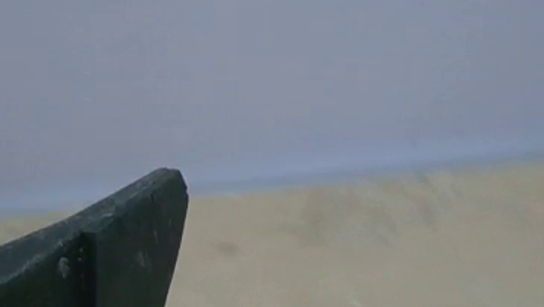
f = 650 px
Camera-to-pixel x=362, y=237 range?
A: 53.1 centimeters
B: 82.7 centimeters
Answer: A
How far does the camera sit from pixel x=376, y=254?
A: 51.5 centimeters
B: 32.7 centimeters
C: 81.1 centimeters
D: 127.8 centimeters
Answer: A
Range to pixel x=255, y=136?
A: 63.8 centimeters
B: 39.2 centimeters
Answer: A
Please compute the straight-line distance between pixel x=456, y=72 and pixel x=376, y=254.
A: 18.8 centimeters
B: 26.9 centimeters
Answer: A
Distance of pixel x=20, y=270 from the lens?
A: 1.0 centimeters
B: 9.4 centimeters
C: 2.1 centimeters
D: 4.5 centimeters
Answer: B
